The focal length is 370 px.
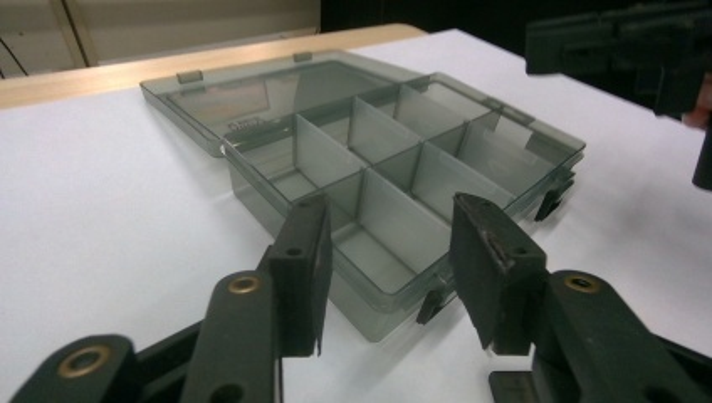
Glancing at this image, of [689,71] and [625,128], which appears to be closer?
[689,71]

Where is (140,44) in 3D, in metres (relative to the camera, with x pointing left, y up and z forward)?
(0.762, 0.556, 1.274)

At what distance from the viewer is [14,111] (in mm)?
255

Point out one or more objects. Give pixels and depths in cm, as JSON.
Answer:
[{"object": "box", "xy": [378, 143], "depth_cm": 25.0}]

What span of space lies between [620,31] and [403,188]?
14.0cm

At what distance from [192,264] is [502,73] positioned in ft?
1.35

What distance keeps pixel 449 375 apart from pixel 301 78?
28.4 cm

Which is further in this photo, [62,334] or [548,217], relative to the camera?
[548,217]

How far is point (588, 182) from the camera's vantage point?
0.941 feet

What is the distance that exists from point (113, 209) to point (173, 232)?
0.131 ft

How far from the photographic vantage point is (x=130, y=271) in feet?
0.57

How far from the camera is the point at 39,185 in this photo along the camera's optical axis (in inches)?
8.15

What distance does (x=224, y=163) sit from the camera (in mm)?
243

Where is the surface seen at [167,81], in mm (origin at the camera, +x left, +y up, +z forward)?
(156, 99, 298)

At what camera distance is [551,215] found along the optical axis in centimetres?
25.0

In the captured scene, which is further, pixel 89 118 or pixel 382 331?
pixel 89 118

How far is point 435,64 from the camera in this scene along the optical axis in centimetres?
43.0

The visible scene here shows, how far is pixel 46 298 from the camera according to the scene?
0.523ft
